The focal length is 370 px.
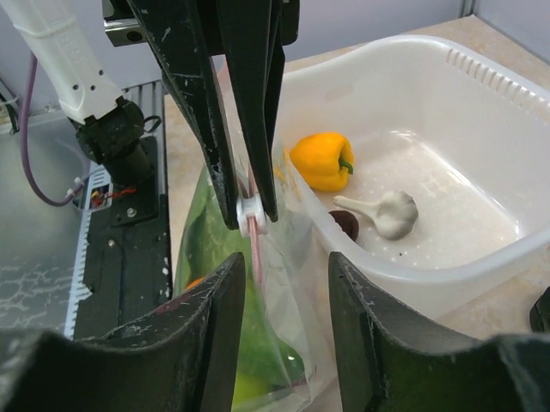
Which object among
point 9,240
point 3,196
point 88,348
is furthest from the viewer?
point 3,196

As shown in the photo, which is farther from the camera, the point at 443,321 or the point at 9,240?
the point at 9,240

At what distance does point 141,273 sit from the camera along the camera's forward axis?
494 millimetres

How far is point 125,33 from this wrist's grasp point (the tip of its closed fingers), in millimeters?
114

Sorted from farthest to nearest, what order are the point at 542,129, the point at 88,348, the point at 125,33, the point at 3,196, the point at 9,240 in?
1. the point at 3,196
2. the point at 9,240
3. the point at 542,129
4. the point at 125,33
5. the point at 88,348

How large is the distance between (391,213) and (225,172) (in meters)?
0.366

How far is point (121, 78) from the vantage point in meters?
0.814

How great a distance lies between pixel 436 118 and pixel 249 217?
47.5cm

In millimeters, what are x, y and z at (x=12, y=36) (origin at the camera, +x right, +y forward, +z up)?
(-495, 726, 321)

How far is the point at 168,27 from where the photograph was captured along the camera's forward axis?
0.105 meters

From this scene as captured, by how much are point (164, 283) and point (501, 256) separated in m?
0.379

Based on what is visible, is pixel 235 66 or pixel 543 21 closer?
pixel 235 66

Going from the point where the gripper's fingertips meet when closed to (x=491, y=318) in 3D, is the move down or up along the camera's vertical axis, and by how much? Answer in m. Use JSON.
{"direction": "down", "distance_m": 0.097}

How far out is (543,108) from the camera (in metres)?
0.364

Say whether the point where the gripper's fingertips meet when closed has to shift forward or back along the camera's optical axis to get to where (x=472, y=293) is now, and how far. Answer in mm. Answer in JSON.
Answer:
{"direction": "forward", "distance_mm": 219}

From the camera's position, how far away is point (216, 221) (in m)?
0.275

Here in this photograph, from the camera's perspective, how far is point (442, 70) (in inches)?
18.66

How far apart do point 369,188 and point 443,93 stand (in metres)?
0.161

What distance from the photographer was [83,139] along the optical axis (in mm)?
514

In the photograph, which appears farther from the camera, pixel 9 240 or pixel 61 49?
pixel 9 240

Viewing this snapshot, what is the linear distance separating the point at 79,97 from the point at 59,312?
267 millimetres

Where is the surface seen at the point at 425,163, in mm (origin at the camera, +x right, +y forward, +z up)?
(221, 533, 63)

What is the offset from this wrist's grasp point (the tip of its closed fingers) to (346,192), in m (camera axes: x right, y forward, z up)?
(0.097, 0.374, 0.040)

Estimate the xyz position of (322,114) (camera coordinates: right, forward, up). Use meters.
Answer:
(0.069, 0.533, 0.132)

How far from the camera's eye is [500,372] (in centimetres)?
3.2

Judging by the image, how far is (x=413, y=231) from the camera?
460 mm

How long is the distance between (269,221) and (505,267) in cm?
22.4
